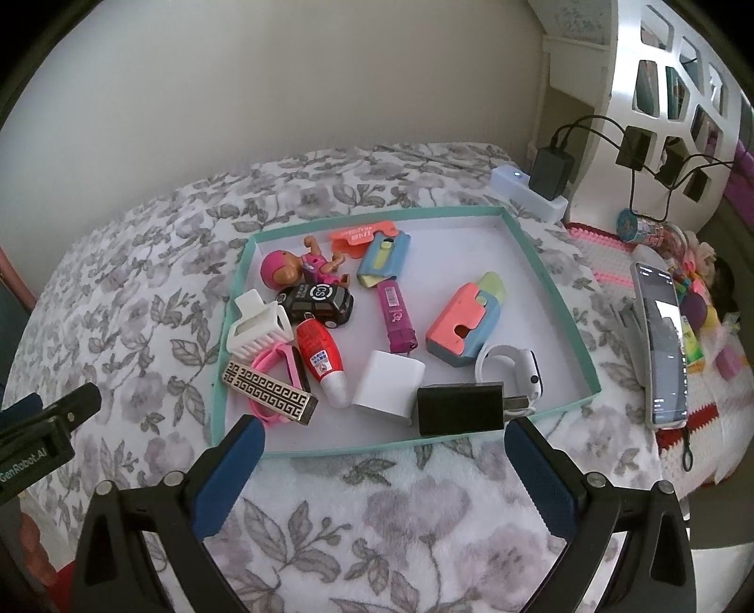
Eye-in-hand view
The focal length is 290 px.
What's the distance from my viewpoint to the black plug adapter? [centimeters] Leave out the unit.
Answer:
26.7
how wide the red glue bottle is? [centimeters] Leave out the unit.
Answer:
2.6
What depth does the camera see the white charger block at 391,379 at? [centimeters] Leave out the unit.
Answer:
19.2
